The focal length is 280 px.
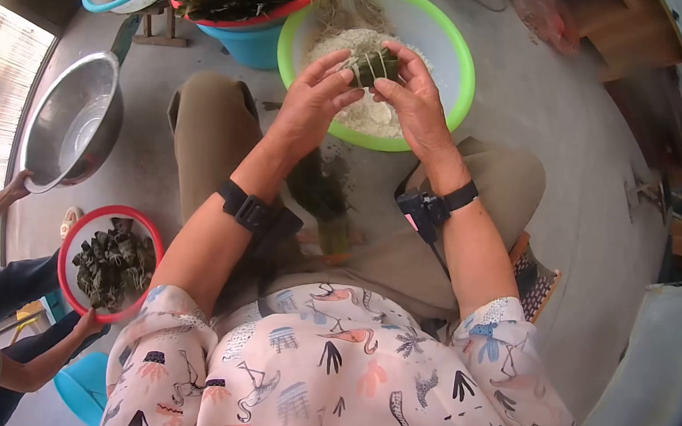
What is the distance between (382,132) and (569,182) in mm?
1134

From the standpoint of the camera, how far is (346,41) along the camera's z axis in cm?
45.4

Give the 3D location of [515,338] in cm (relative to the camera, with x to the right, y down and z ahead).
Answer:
(18.9, 13.7, 23.1)

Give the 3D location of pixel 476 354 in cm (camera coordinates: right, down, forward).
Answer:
(16.0, 16.8, 26.5)

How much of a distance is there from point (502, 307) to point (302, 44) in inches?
21.77

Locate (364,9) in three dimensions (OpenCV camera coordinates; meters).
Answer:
(0.057, -0.438, 0.478)

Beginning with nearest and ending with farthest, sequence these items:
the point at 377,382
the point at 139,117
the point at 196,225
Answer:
the point at 377,382 → the point at 196,225 → the point at 139,117

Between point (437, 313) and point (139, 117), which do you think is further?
point (139, 117)

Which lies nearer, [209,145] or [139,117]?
[209,145]

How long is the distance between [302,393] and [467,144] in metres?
0.598

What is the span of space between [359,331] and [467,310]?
18.3cm

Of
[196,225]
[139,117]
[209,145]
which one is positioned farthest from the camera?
[139,117]

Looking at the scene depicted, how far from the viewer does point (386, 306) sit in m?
0.348

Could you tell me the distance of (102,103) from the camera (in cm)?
59.4

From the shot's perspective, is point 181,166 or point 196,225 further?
point 181,166

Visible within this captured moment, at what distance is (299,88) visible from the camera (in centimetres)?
30.7

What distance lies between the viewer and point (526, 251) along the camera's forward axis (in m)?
0.570

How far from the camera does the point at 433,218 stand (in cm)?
32.7

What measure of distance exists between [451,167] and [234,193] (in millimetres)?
252

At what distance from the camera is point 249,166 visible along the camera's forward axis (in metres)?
0.294

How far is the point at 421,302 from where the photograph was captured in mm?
390

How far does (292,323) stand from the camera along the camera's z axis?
25.2 centimetres

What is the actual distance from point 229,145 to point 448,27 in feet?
1.568
